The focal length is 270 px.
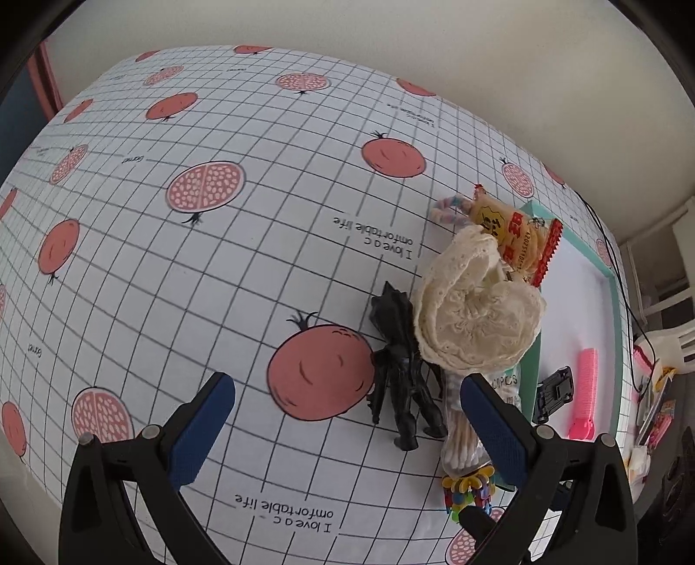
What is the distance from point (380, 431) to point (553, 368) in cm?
19.2

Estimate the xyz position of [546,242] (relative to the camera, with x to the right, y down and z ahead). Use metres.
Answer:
(0.123, -0.034, 0.128)

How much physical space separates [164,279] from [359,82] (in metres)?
0.35

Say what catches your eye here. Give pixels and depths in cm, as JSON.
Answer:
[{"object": "pomegranate-print tablecloth", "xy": [208, 261], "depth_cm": 16.9}]

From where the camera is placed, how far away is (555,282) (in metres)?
0.24

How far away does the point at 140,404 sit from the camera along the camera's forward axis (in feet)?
0.42

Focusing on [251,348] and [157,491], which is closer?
[157,491]

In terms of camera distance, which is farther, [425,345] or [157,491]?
[425,345]

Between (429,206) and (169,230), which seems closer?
(169,230)

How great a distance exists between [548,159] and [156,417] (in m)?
0.67

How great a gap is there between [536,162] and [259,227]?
44.7 cm

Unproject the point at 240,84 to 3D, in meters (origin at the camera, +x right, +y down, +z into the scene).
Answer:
(-0.136, -0.276, 0.242)

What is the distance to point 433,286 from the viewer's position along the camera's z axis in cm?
14.1

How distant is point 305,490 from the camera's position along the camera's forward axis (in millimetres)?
136

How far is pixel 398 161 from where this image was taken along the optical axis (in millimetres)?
237

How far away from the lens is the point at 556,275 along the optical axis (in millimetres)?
241

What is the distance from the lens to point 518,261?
147 millimetres

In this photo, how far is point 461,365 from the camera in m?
0.14
